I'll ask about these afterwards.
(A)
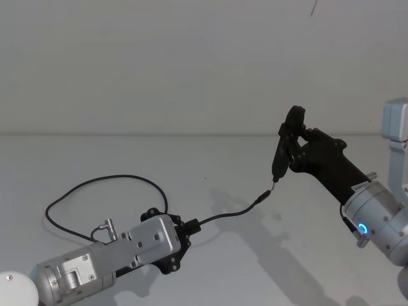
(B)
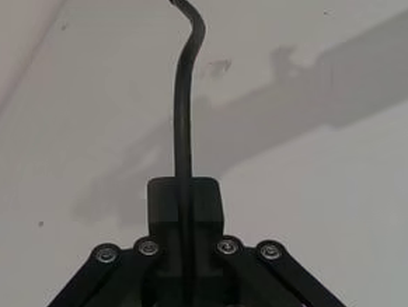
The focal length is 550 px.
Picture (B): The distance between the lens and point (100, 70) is 586 millimetres.
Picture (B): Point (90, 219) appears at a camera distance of 429 millimetres.
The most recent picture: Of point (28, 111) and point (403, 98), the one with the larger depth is point (28, 111).
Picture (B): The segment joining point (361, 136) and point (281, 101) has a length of 73 millimetres.
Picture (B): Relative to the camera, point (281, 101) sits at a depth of 401 millimetres.
